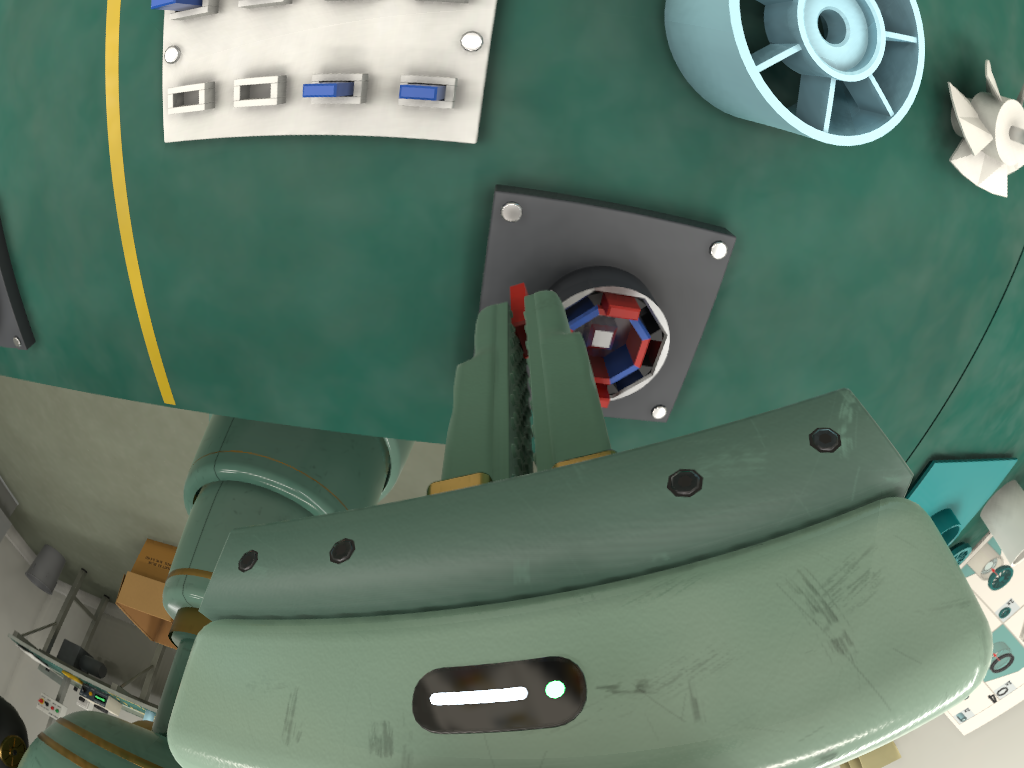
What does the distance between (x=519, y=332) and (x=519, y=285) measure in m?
0.026

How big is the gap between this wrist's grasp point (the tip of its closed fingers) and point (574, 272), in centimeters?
6.3

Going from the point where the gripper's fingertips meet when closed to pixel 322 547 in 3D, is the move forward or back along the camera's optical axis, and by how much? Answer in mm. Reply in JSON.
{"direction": "back", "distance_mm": 83}

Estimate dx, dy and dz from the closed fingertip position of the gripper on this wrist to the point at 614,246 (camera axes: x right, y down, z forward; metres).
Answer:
(0.040, -0.040, 0.045)

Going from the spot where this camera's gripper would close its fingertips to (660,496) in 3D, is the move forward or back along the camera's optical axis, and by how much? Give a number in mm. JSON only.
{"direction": "back", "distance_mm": 94}

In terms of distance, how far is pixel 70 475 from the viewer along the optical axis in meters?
1.522

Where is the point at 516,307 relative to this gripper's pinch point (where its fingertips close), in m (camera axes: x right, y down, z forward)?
(-0.003, -0.005, -0.004)

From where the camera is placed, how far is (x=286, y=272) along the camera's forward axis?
21.4 centimetres

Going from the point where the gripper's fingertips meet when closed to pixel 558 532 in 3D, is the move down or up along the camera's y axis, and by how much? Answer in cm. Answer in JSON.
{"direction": "down", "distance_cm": 3.8}

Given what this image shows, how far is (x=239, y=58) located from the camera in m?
0.145

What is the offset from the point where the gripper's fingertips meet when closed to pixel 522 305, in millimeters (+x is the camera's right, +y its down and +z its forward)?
(-1, -6, -4)

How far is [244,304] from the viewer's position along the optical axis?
223mm

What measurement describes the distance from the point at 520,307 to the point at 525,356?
1.5 cm

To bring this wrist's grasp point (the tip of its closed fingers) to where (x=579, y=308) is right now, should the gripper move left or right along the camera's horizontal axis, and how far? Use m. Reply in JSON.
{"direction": "right", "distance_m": 0.024}

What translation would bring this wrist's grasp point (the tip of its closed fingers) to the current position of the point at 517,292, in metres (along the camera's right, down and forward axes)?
(-0.002, -0.011, 0.005)

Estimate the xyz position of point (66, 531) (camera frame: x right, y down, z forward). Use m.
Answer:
(-2.607, 0.863, 1.830)

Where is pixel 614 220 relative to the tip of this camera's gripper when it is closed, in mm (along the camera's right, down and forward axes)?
(39, -50, 38)

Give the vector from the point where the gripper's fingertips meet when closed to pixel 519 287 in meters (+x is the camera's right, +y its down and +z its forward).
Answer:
(-0.002, -0.014, 0.007)

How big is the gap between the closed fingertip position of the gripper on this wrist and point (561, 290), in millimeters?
52
